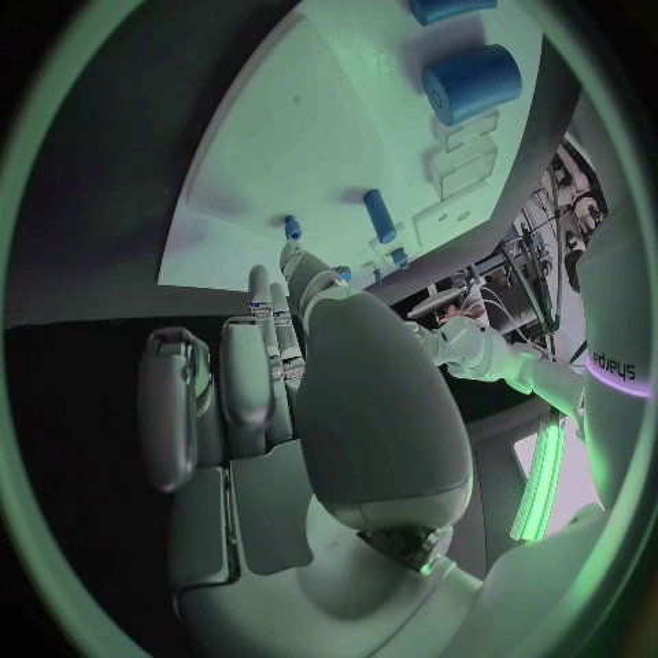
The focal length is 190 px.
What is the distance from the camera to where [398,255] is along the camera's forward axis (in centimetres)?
27.1

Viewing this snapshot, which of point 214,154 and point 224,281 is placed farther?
point 224,281

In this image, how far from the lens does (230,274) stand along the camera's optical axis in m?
0.205

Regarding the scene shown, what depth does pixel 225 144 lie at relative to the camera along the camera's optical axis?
80mm

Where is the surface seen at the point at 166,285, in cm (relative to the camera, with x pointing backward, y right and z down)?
(-16.5, -18.0, -3.9)

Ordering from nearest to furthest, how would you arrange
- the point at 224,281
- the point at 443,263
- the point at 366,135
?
1. the point at 366,135
2. the point at 224,281
3. the point at 443,263

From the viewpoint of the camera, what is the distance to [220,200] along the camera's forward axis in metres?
0.112

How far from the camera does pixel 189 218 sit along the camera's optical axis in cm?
11.5

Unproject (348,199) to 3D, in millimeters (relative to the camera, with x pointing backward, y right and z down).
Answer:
(-160, 24, -98)

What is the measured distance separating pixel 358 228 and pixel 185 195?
0.591ft

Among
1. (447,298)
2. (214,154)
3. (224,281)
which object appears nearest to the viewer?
(214,154)

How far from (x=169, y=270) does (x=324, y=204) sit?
167mm

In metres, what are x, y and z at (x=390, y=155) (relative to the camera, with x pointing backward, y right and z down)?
(-0.122, 0.055, -0.114)

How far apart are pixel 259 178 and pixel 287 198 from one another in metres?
0.030

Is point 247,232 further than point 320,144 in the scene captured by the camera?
Yes

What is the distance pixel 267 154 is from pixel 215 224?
69mm

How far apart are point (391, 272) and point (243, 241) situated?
32.8 centimetres

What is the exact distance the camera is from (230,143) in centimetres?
8.0

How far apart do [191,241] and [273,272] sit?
0.359 ft

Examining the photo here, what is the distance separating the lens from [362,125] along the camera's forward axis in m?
0.094

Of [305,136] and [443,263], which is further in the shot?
[443,263]

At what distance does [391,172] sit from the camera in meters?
0.138

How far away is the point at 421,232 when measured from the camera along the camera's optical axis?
0.241 m
